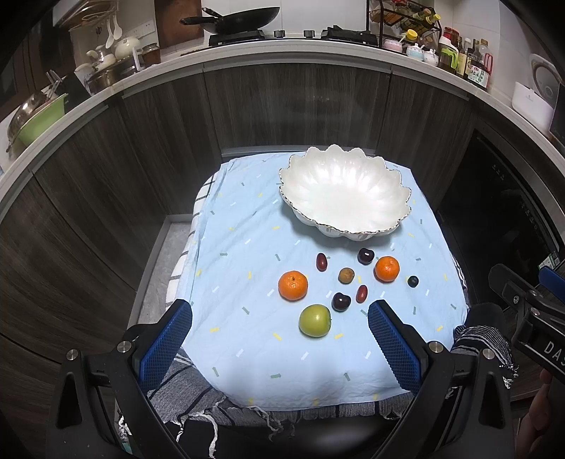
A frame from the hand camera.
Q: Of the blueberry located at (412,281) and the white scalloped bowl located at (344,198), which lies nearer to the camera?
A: the blueberry
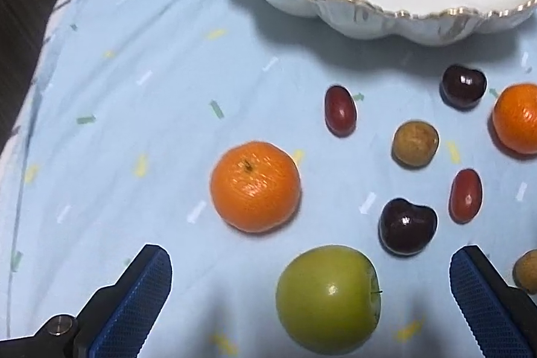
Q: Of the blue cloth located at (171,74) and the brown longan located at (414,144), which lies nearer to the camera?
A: the brown longan
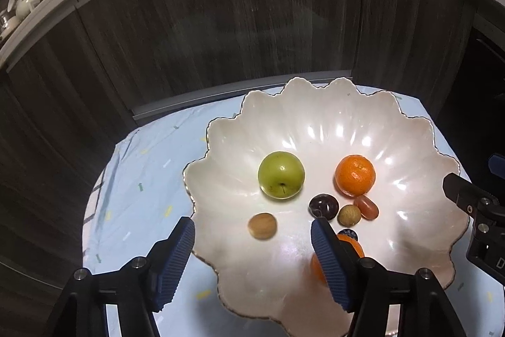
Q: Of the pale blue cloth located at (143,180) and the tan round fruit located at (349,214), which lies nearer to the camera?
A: the tan round fruit
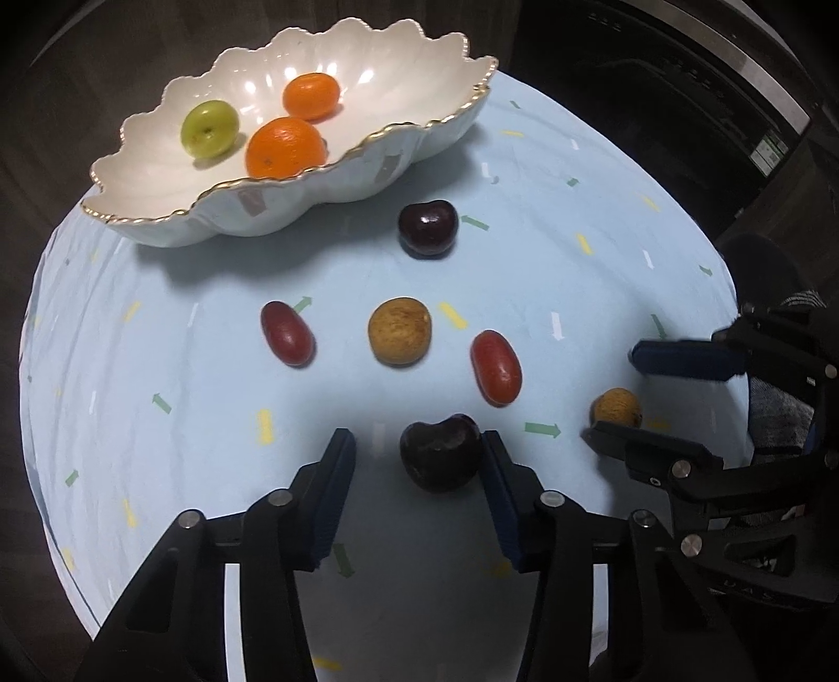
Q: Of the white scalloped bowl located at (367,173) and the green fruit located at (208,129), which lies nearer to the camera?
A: the white scalloped bowl
